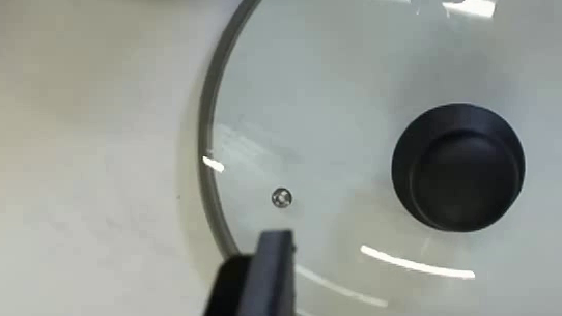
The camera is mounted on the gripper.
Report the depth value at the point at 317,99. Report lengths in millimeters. About 377 millimeters.
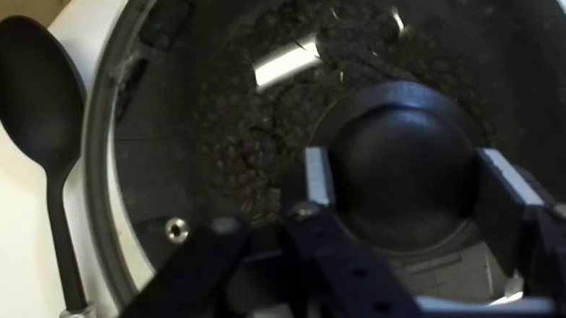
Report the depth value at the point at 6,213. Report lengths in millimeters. About 442 millimeters.
